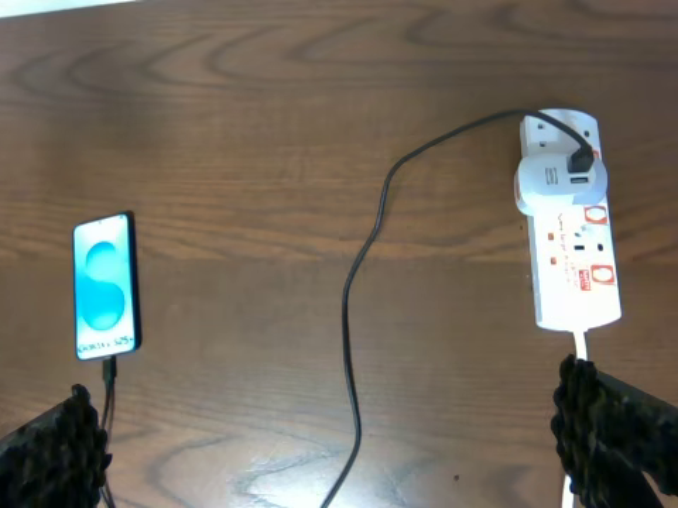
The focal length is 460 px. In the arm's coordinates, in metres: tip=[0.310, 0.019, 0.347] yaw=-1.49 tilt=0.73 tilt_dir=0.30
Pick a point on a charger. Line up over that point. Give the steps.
Charger: pixel (346, 301)
Where the gripper would land: (385, 392)
Offset right in the image ≈ -0.035 m
Offset up in the image ≈ 0.087 m
Image right, in the arm's axes = (cos(yaw), sin(yaw)) = (cos(-1.49), sin(-1.49)) = (0.081, -0.997)
Image up, in the arm's axes = (-sin(yaw), cos(yaw)) = (0.997, 0.081)
Move = offset right · image right + offset up · image up = -0.035 · (0.081, -0.997) + 0.087 · (0.997, 0.081) = (0.084, 0.042) m
Target = tip + move = (0.310, 0.019) + (0.084, 0.042) = (0.394, 0.061) m
Length of the move = √(0.084² + 0.042²) = 0.094 m
Already lined up (within 0.02 m)? 0.094 ≥ 0.02, so no
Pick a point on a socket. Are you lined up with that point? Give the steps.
Socket: pixel (571, 232)
Where the gripper would land: (385, 392)
Offset right in the image ≈ 0.170 m
Offset up in the image ≈ 0.139 m
Image right, in the arm's axes = (cos(yaw), sin(yaw)) = (cos(-1.49), sin(-1.49)) = (0.081, -0.997)
Image up, in the arm's axes = (-sin(yaw), cos(yaw)) = (0.997, 0.081)
Move = offset right · image right + offset up · image up = 0.170 · (0.081, -0.997) + 0.139 · (0.997, 0.081) = (0.152, -0.158) m
Target = tip + move = (0.310, 0.019) + (0.152, -0.158) = (0.462, -0.139) m
Length of the move = √(0.152² + (-0.158)²) = 0.219 m
Lined up (within 0.02 m)? 0.219 ≥ 0.02, so no
